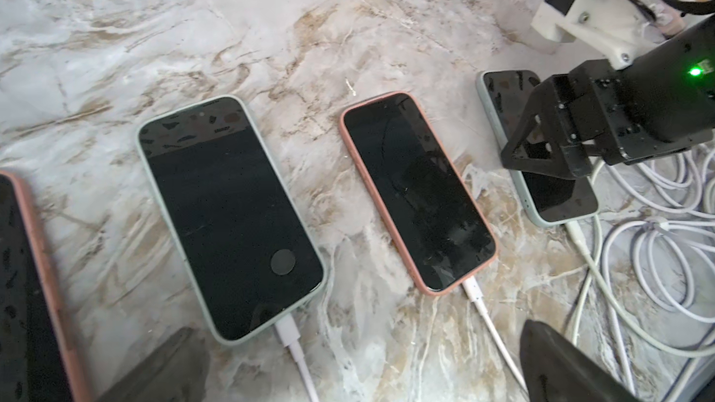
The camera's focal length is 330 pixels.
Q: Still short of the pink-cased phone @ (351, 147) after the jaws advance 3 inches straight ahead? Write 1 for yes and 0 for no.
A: 1
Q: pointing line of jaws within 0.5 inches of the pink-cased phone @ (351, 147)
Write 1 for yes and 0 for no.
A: 0
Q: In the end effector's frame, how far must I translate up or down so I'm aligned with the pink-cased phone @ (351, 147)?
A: down by 0.8 inches
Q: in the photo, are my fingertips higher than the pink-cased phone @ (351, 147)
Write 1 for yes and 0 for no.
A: 0
